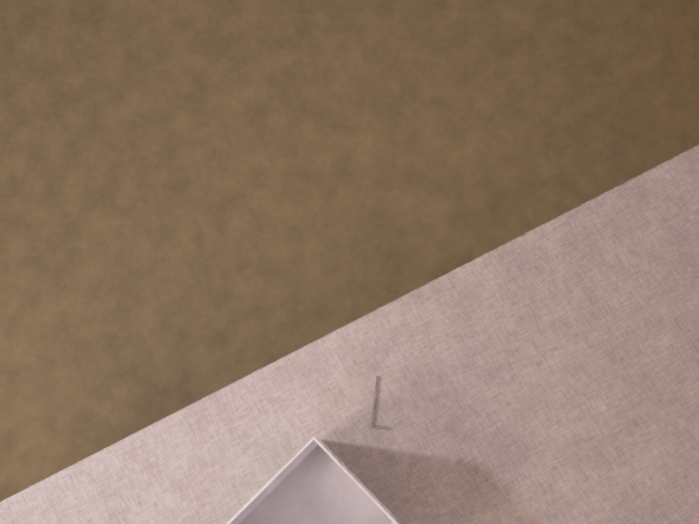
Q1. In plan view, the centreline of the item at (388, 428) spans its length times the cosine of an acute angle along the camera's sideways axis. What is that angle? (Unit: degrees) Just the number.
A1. 83

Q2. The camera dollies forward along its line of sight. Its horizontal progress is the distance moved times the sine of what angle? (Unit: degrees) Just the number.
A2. 16

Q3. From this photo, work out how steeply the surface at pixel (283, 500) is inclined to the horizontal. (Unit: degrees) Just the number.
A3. 0

